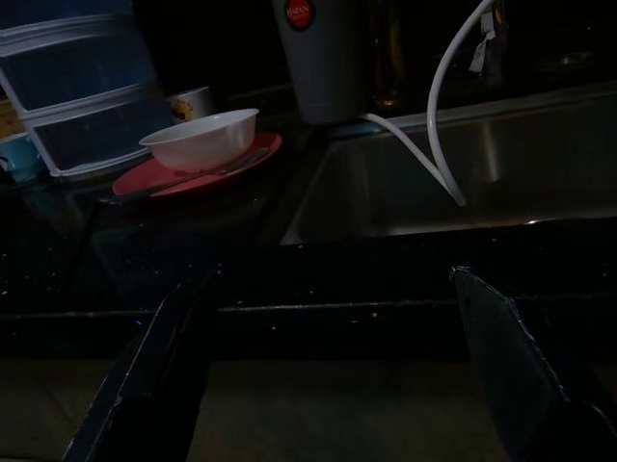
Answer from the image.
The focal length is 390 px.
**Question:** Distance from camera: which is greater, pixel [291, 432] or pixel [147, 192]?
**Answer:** Pixel [147, 192]

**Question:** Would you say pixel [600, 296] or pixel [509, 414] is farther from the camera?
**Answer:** Pixel [600, 296]

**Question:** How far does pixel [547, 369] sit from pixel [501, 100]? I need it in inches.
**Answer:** 23.1 inches

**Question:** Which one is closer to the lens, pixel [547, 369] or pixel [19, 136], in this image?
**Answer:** Pixel [547, 369]

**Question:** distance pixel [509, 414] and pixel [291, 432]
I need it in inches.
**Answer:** 9.7 inches

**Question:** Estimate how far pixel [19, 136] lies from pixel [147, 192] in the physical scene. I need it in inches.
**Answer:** 19.5 inches

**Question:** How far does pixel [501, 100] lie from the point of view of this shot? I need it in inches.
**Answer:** 22.3 inches

